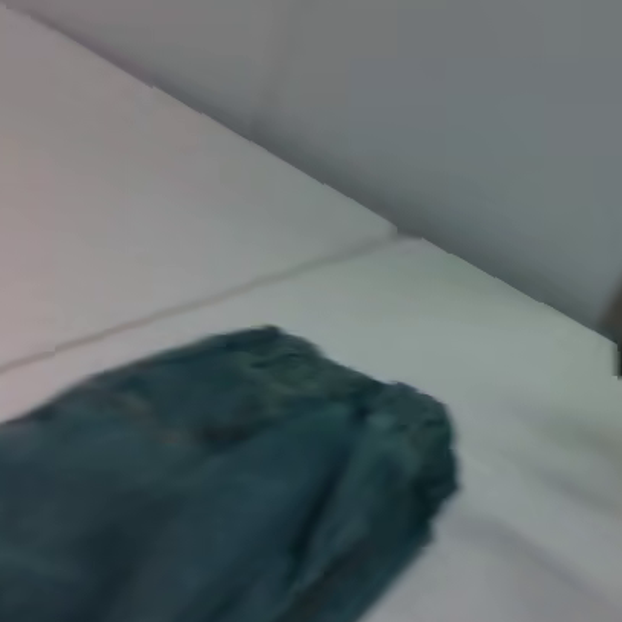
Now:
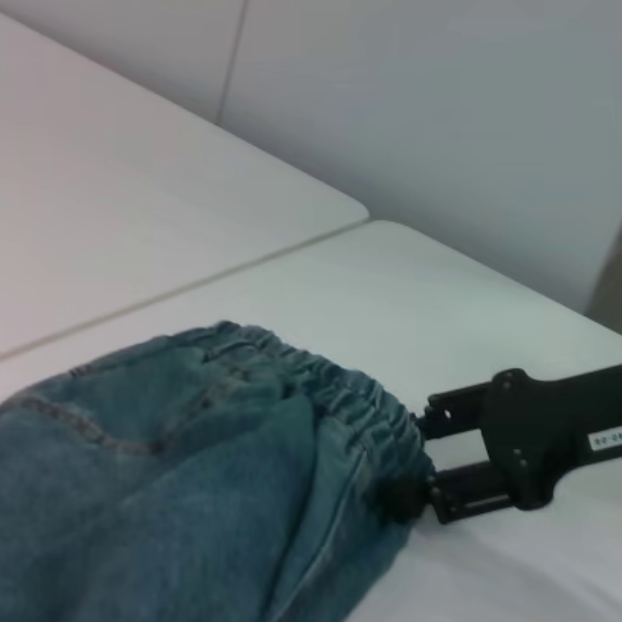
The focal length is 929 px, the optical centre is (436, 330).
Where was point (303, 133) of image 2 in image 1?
[336, 153]
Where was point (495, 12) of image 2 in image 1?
[525, 44]
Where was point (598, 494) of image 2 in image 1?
[610, 503]
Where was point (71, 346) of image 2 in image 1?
[120, 342]
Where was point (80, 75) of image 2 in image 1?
[126, 90]
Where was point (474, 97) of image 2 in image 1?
[502, 123]
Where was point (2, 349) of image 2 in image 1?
[58, 342]
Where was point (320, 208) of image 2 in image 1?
[350, 224]
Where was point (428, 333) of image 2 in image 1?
[451, 346]
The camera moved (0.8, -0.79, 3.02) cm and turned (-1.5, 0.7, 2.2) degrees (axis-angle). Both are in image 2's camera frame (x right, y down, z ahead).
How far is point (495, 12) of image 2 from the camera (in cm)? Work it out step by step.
Match in image 1: (525, 44)
Lens distortion: small
With the camera's turn undone = (525, 44) rotated by (1.5, -0.7, -2.2) degrees = (503, 14)
Shift in x = 503 − 495 = 8 px, too small to triangulate
Estimated depth ≈ 74.9 cm
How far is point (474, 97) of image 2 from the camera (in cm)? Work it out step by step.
Match in image 1: (502, 123)
Lens distortion: small
With the camera's turn undone = (502, 123) rotated by (1.5, -0.7, -2.2) degrees = (482, 95)
Shift in x = 482 − 474 = 8 px, too small to triangulate
Estimated depth ≈ 77.7 cm
